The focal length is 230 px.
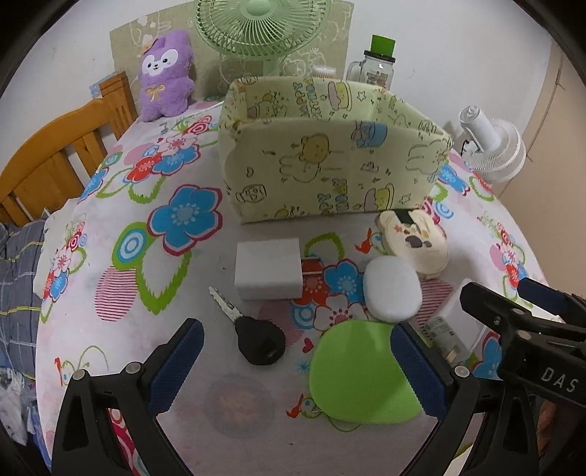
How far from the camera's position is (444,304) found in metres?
0.15

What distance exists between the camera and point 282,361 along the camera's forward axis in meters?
0.14

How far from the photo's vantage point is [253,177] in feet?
0.50

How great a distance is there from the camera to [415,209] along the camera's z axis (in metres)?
0.21

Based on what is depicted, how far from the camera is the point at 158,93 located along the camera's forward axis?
1.007 feet

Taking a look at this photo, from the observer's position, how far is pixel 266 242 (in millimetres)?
161

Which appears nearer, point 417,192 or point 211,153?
point 417,192

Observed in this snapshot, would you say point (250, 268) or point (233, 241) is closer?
point (250, 268)

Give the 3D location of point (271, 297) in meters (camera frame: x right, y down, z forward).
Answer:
(-0.017, 0.030, 0.158)

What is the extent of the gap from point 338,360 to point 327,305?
0.04 m

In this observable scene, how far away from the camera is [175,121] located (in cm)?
34.3

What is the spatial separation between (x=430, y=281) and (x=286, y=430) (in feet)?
0.56

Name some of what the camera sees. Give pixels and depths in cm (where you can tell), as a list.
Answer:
- purple plush toy [164,73]
- white rounded case [392,293]: 15.2 cm
- white cube charger [269,269]: 14.9 cm
- yellow-green cartoon-print box [329,161]: 14.9 cm
- green fan [264,26]
- wooden chair [55,161]

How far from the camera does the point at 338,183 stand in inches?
6.71

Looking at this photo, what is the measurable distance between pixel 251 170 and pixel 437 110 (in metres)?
0.81

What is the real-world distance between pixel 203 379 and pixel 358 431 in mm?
111

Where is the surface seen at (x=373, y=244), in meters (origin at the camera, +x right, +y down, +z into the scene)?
(0.071, -0.011, 0.196)

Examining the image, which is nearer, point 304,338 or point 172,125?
point 304,338
